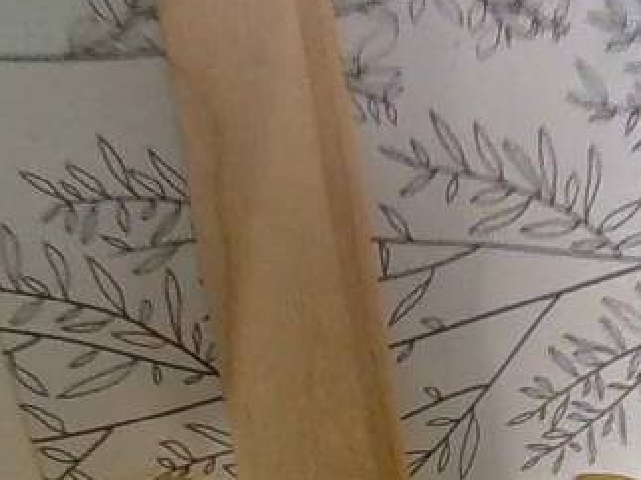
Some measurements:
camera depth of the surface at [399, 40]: 102 mm.
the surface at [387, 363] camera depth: 102 mm.
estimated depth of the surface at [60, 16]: 95 mm.
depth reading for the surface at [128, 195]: 97 mm.
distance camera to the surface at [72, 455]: 98 mm.
